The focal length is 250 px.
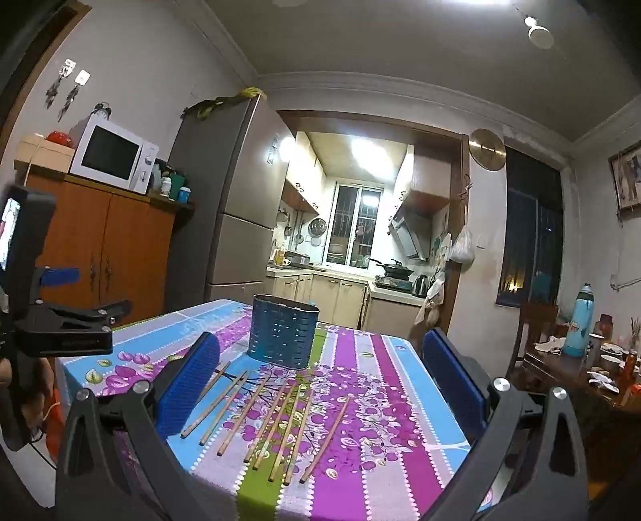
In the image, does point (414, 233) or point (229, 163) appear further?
point (414, 233)

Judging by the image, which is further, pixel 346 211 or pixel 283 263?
pixel 346 211

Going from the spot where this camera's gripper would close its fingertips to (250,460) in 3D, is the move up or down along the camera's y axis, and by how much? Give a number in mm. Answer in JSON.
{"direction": "down", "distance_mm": 203}

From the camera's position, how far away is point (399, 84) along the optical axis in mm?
1554

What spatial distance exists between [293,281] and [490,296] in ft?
6.16

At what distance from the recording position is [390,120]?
160.1 cm

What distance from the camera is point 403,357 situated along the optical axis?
687mm

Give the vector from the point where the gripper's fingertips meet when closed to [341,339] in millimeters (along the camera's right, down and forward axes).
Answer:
(62, 206, 649)

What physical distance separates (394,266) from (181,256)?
6.747ft

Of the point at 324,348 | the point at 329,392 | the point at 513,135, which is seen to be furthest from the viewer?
the point at 513,135

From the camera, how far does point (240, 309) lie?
892mm

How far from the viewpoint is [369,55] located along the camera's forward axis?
1.33m

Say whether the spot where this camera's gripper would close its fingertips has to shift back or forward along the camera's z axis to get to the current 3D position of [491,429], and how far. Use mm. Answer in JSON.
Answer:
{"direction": "back", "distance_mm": 83}

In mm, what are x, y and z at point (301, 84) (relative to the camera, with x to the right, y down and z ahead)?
(-172, -1566, 1708)

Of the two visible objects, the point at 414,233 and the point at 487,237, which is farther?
the point at 414,233

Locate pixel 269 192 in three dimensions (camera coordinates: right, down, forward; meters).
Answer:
(-0.322, -0.447, 1.459)

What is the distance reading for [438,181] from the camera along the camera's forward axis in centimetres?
181.1

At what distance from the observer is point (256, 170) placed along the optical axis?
1.26 m

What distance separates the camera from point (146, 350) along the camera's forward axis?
0.40m

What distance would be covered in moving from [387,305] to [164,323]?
63.42 inches

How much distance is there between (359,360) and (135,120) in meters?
1.58

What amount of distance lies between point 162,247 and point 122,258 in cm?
24.9

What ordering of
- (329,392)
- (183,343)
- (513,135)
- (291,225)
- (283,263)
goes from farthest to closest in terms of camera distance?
(291,225), (283,263), (513,135), (183,343), (329,392)

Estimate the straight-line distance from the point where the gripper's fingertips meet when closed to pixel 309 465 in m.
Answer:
0.24

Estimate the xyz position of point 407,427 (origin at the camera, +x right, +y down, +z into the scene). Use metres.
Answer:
(0.147, 0.277, 0.336)

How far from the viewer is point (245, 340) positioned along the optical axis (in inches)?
24.26

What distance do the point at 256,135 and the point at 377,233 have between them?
297.4 centimetres
